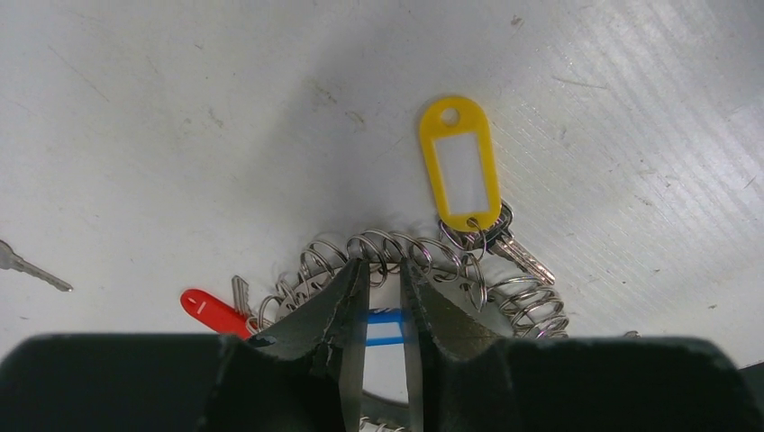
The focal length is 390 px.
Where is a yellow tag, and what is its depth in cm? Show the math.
Position in the image: (454, 130)
Endpoints: (428, 169), (494, 158)
Size in the image = √((494 - 428)² + (169 - 158)²) = 67 px
True size ≈ 2.2 cm
Distance from the camera = focal length × true size / size in the image = 390 × 2.2 / 67 = 12.8 cm
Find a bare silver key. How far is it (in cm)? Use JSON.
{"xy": [22, 265], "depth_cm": 21.4}
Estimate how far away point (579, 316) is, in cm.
16.1
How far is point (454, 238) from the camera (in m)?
0.146
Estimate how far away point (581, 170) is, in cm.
12.5
